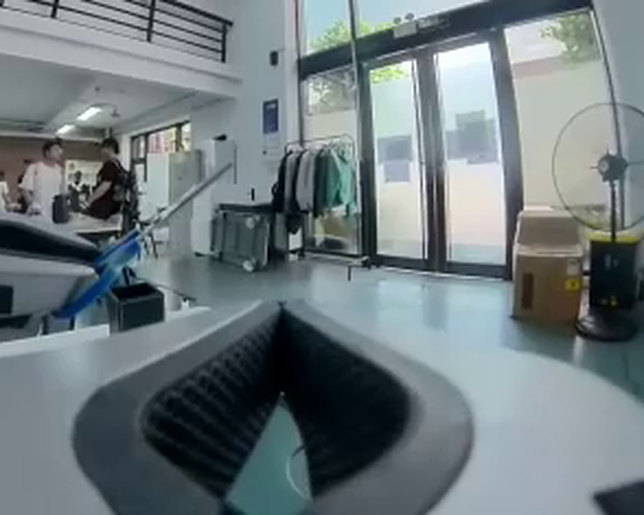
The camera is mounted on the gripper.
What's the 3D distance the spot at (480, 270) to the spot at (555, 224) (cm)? It comes to 101.2 centimetres.
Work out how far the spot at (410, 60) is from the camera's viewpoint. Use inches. Depth: 127.5 inches.
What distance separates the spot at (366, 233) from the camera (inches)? That's 159.3 inches.
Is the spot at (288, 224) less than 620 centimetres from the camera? yep
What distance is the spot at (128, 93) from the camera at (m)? I'd estimate 4.289 metres.
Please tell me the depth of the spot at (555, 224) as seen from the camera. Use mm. Close to 2558 millimetres.
